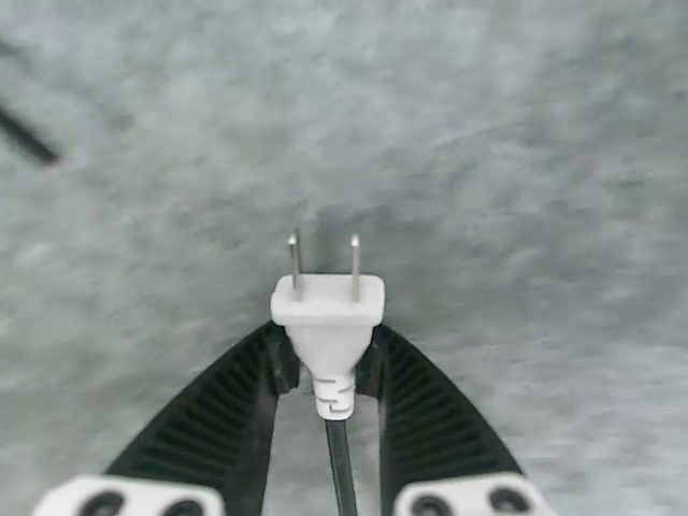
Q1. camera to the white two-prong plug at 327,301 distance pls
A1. Approximately 0.105m.

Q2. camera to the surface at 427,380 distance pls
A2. Approximately 0.101m.

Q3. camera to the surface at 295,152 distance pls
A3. Approximately 0.098m.

